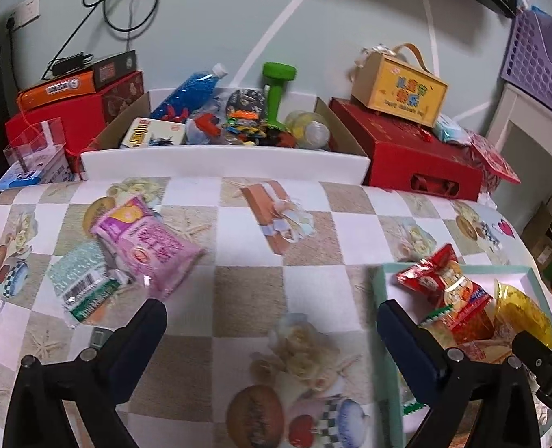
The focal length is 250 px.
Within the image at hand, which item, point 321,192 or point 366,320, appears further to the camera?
point 321,192

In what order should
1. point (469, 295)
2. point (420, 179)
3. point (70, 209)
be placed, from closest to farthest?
1. point (469, 295)
2. point (70, 209)
3. point (420, 179)

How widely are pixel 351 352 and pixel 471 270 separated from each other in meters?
0.175

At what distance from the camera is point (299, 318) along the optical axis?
0.632ft

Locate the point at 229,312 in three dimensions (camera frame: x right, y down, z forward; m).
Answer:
(-0.037, 0.070, 0.188)

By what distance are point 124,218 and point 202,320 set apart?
108 millimetres

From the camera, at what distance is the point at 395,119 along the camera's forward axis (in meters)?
0.499

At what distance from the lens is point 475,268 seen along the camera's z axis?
0.216 m

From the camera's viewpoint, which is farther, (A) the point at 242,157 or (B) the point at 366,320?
(A) the point at 242,157

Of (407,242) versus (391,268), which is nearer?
(391,268)

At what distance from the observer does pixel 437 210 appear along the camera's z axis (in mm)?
320

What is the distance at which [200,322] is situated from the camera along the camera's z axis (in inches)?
6.98

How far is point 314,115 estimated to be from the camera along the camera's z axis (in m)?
0.403

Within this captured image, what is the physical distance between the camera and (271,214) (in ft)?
0.851

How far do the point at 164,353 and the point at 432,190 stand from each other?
506mm

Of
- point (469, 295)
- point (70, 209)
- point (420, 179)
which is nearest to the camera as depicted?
point (469, 295)

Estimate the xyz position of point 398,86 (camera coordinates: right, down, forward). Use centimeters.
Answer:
(26.5, -29.8, 43.5)

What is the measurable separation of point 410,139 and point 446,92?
20.1 cm

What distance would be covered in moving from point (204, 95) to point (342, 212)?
37.5 cm

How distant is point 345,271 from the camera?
9.09 inches

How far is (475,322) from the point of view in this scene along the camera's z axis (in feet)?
0.531

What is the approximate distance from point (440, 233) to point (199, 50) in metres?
0.580

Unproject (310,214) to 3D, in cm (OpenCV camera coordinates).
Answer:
(3.7, -1.0, 26.8)
